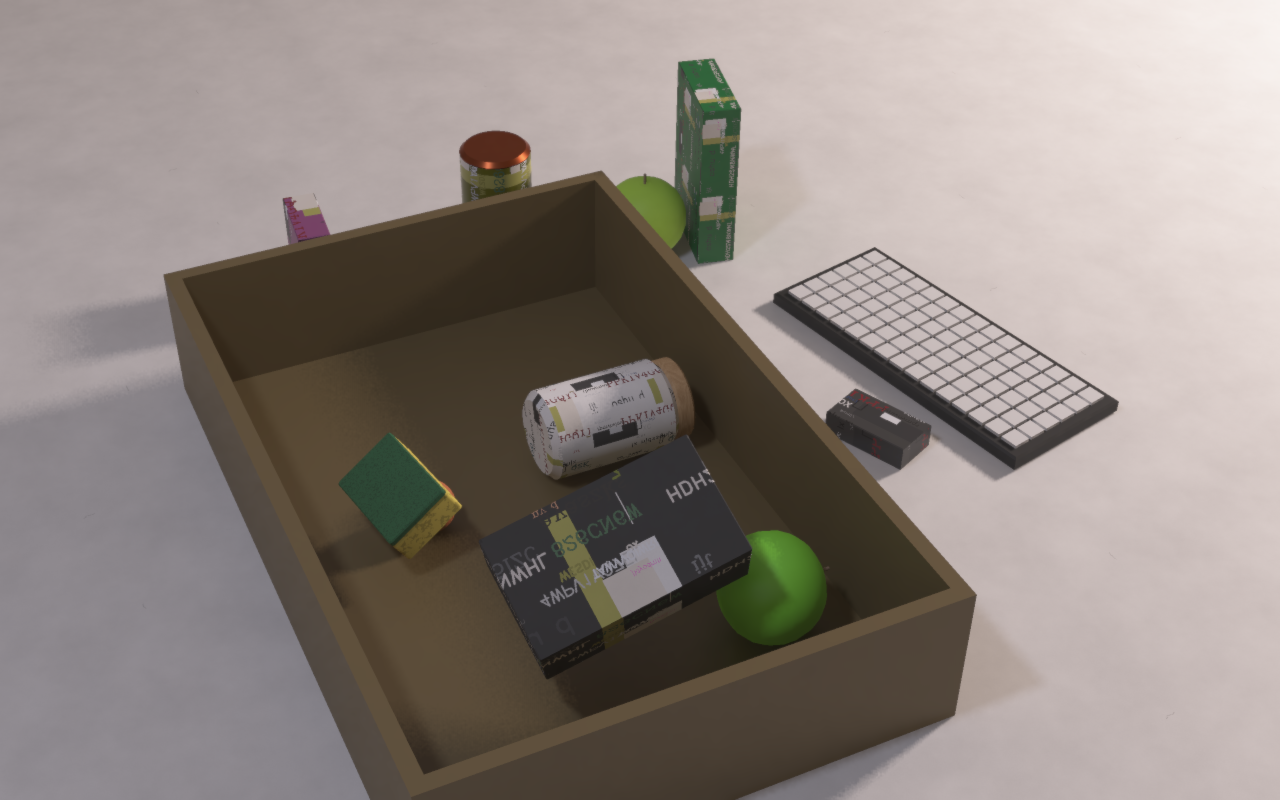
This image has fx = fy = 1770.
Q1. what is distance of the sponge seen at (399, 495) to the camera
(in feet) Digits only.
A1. 4.4

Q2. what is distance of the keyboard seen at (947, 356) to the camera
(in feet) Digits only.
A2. 5.1

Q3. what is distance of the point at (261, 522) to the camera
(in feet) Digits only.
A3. 4.3

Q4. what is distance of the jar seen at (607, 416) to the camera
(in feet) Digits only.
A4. 4.6

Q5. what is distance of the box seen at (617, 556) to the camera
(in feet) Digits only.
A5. 3.9

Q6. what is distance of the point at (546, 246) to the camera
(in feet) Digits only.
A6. 5.3

